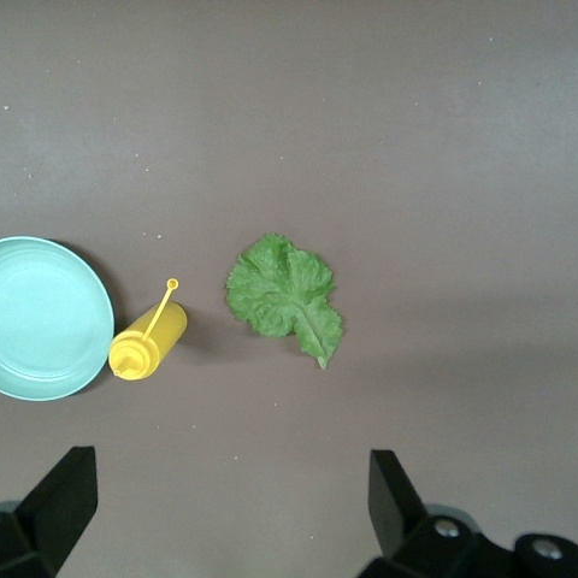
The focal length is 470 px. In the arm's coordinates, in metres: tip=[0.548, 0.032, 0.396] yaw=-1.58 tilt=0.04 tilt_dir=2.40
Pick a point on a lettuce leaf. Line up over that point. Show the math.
Lettuce leaf: pixel (279, 283)
Spot straight below the gripper: (264, 293)
Offset right in the picture ≈ 0.018 m
Offset up in the picture ≈ 0.012 m
Picture right, in the arm's axes = (cos(yaw), sin(yaw)) = (cos(-1.58), sin(-1.58)) = (-0.009, -1.000)
Picture up, in the arm's axes = (-sin(yaw), cos(yaw)) = (1.000, -0.009)
Move = offset right * picture right + offset up * picture up = 0.018 * (-0.009, -1.000) + 0.012 * (1.000, -0.009) = (0.012, -0.018) m
New position = tip + move = (0.548, 0.032) + (0.012, -0.018) = (0.560, 0.014) m
Distance to move = sqrt(0.012^2 + (-0.018)^2) = 0.022 m
Already lined up (within 0.02 m)? 0.022 >= 0.02, so no
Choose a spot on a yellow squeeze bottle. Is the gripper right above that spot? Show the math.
Yellow squeeze bottle: pixel (140, 348)
Spot straight below the gripper: (264, 293)
Offset right in the picture ≈ -0.107 m
Offset up in the picture ≈ -0.026 m
Picture right, in the arm's axes = (cos(yaw), sin(yaw)) = (cos(-1.58), sin(-1.58)) = (-0.009, -1.000)
Picture up, in the arm's axes = (-sin(yaw), cos(yaw)) = (1.000, -0.009)
Move = offset right * picture right + offset up * picture up = -0.107 * (-0.009, -1.000) + (-0.026) * (1.000, -0.009) = (-0.025, 0.107) m
New position = tip + move = (0.548, 0.032) + (-0.025, 0.107) = (0.523, 0.139) m
Distance to move = sqrt((-0.025)^2 + 0.107^2) = 0.110 m
Lined up (within 0.02 m)? 0.110 >= 0.02, so no
